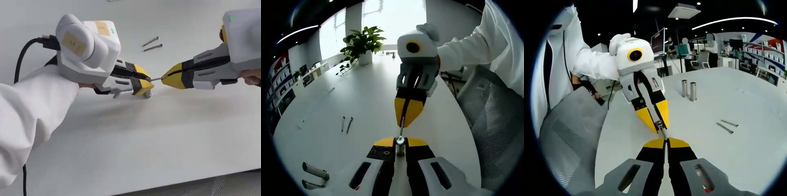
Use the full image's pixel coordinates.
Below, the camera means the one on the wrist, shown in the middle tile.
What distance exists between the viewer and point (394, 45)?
1.91 meters

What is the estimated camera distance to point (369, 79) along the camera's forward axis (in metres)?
0.41

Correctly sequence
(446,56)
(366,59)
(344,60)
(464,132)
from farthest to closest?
(366,59), (344,60), (446,56), (464,132)

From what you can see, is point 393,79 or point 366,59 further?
point 366,59

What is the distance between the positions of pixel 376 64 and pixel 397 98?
1.954ft

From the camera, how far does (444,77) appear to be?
1886mm

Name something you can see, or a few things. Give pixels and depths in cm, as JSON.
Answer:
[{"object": "upright metal pin", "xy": [401, 148], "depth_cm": 11.6}]

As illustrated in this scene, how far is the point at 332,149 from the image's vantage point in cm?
13.2

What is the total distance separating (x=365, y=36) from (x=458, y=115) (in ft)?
2.65

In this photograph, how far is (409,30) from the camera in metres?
1.64

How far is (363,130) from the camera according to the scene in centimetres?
18.5

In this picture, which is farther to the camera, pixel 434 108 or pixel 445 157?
pixel 434 108

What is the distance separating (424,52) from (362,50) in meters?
0.60

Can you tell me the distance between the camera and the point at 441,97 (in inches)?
11.21

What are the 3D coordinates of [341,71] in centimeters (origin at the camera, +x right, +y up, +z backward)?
(-47.7, 22.8, -57.2)

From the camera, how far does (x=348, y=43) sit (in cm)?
55.0

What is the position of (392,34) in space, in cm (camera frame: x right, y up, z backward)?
(-18.3, 166.6, -176.4)

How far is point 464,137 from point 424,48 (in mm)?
218
